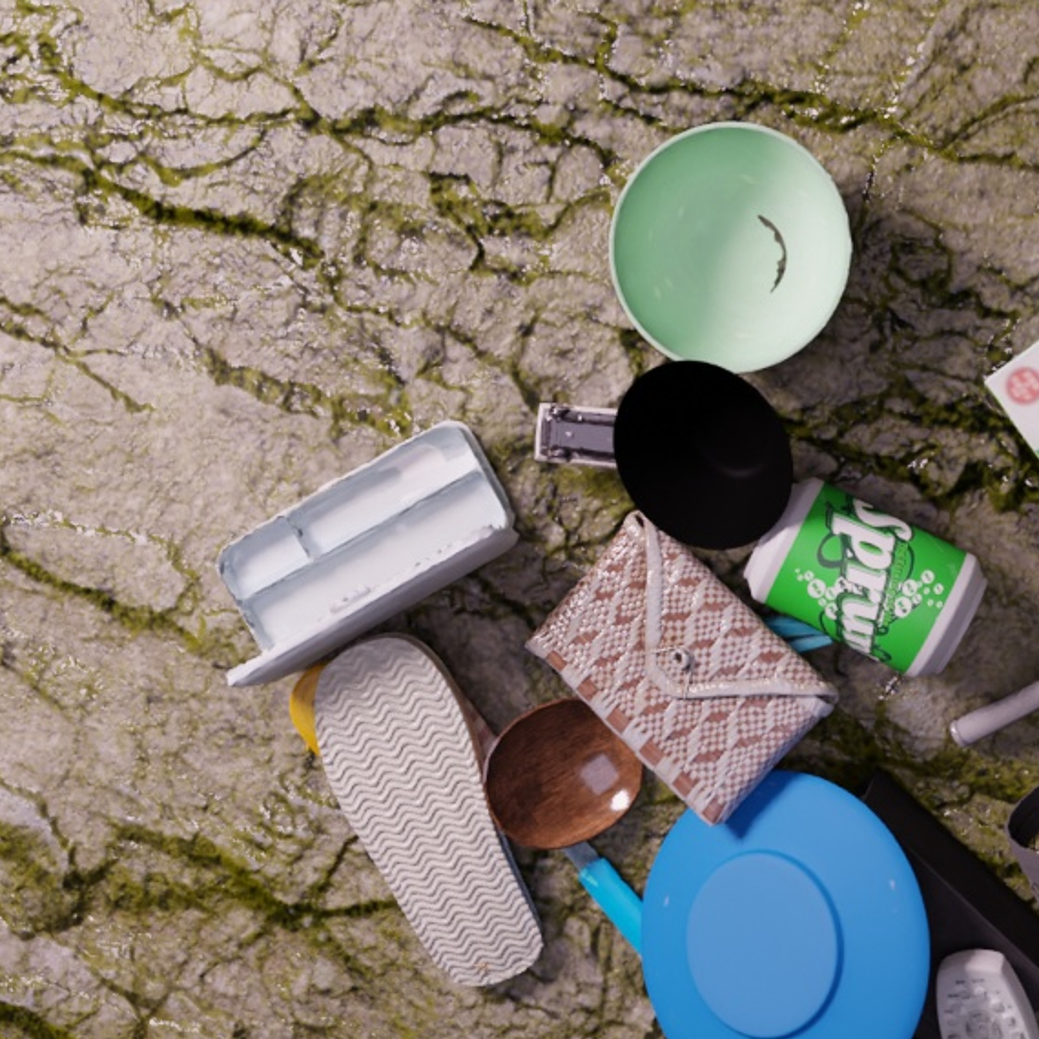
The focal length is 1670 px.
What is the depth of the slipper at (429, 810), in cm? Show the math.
Edge pixels: (353, 645), (518, 974)
Actual size across the view ≈ 25.4 cm
Size in pixels = √((518 - 353)² + (974 - 645)²) = 368 px
Depth = focal length · actual size / size in pixels = 1670 · 25.4 / 368 = 115.3 cm
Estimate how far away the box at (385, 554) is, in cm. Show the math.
Edge pixels: (226, 681), (513, 513)
Actual size across the view ≈ 22.1 cm
Size in pixels = √((513 - 226)² + (681 - 513)²) = 333 px
Depth = focal length · actual size / size in pixels = 1670 · 22.1 / 333 = 110.8 cm
